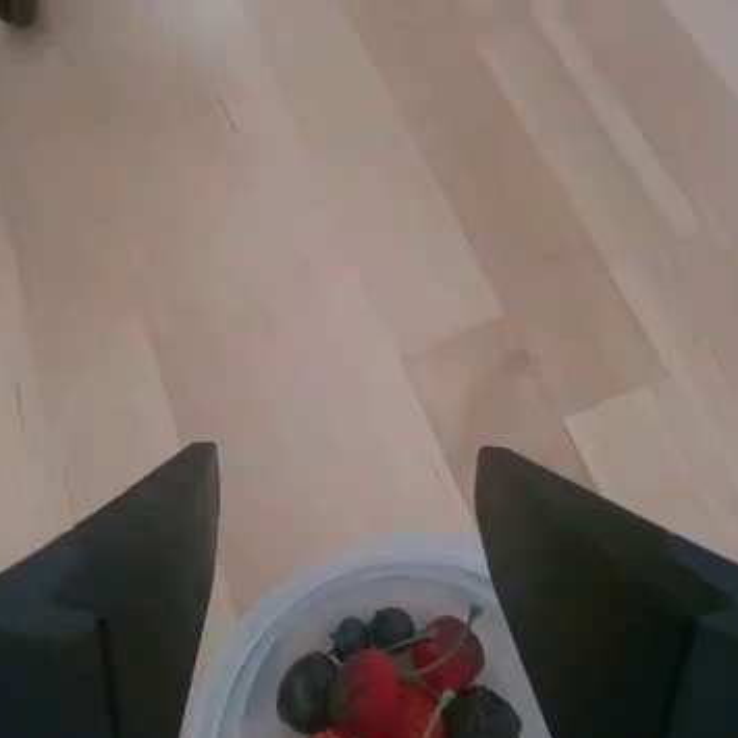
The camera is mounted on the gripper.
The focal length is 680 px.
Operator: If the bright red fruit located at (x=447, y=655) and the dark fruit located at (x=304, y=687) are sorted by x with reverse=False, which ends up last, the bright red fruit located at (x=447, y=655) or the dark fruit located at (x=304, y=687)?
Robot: the bright red fruit
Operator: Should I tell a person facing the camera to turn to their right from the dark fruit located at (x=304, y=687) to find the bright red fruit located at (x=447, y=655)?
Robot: no
